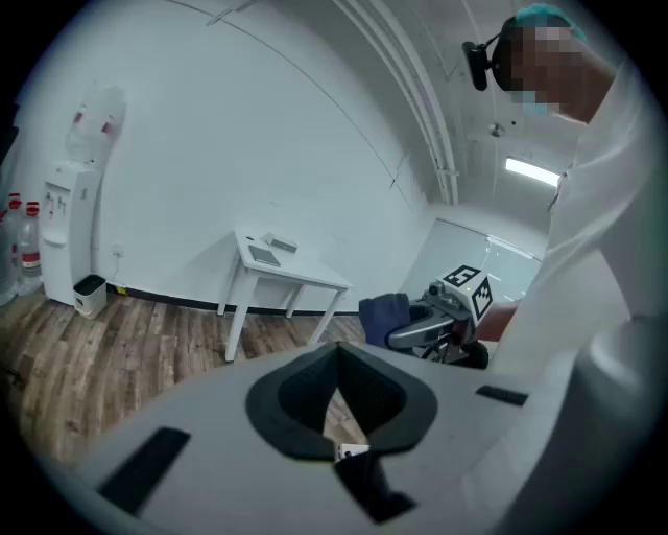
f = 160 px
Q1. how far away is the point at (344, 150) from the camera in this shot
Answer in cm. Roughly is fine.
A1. 125 cm.

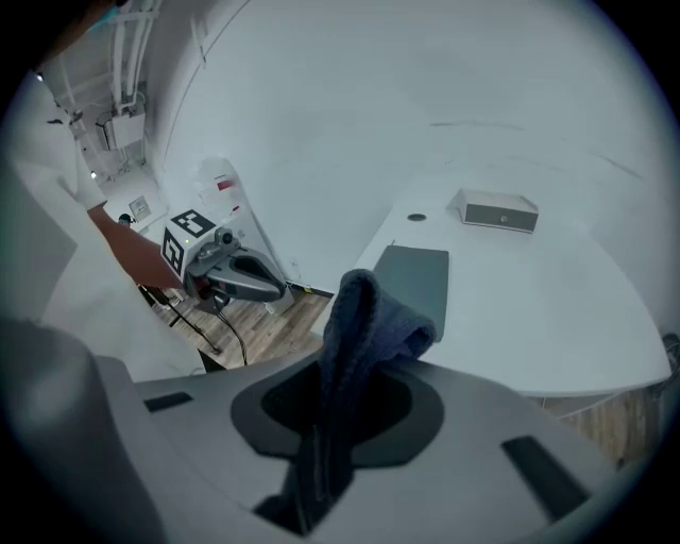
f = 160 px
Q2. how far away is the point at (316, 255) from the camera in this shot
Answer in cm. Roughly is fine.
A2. 106 cm.

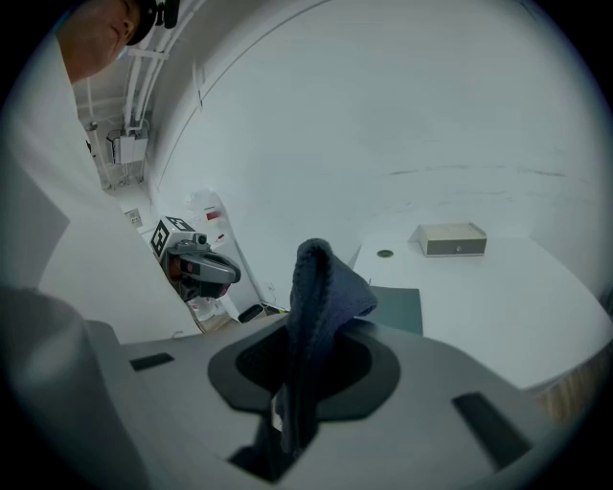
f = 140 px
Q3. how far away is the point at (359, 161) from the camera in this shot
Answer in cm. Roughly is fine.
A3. 52 cm.

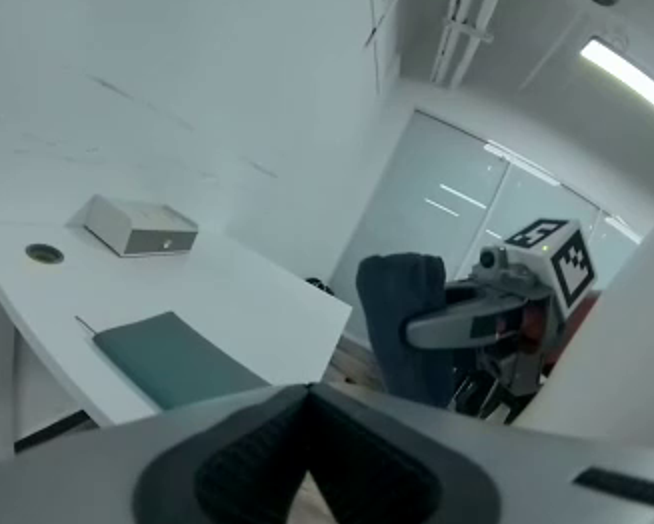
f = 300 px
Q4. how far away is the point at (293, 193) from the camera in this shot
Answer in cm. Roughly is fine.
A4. 152 cm.

